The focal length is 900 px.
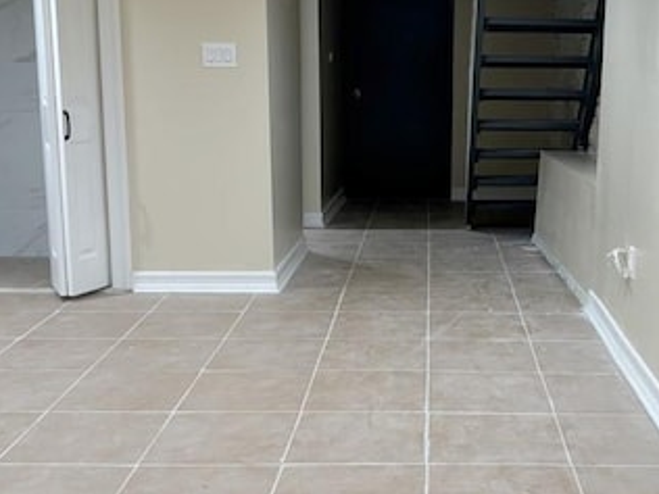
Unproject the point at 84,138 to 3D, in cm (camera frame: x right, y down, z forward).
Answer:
(-126, -57, 485)

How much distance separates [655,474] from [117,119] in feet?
10.9

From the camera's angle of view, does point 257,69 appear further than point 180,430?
Yes

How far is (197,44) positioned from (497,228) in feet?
9.47

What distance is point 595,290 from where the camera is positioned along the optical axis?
4.32m

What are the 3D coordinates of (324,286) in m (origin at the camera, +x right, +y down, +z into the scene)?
(-0.02, 0.23, 5.20)

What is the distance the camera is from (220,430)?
3250 mm

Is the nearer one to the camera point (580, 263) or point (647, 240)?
point (647, 240)

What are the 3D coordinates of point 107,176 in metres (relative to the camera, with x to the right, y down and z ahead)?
(-1.17, -0.38, 4.98)

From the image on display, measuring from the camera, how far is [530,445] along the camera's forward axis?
9.91 feet

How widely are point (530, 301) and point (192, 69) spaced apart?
2.17m

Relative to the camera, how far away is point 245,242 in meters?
5.03

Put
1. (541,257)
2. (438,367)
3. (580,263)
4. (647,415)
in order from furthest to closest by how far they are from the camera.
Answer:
(541,257) > (580,263) > (438,367) > (647,415)

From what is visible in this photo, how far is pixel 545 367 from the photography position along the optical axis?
12.3 feet

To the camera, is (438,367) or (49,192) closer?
(438,367)

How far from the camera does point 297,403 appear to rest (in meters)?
3.47

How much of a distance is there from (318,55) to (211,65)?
2014 millimetres

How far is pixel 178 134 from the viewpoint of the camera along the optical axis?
4.93 metres

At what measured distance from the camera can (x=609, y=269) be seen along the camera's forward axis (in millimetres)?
3998

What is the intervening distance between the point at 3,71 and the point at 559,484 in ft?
14.7

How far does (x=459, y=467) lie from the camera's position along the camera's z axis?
2.87 metres

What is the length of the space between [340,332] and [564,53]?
3306 mm

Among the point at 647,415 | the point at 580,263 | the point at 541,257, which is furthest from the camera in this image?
the point at 541,257
